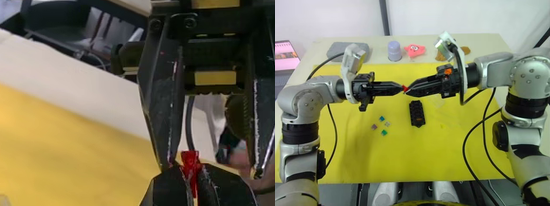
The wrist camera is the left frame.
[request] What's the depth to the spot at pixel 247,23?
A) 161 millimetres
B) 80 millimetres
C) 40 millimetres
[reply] A
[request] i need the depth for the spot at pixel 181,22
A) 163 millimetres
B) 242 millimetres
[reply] A
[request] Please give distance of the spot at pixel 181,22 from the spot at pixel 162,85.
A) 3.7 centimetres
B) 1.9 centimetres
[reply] A
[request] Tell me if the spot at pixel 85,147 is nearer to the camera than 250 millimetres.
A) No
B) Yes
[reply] A
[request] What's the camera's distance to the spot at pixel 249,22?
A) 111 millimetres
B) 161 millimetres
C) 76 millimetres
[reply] B
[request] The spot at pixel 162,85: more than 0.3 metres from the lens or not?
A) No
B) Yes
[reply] A
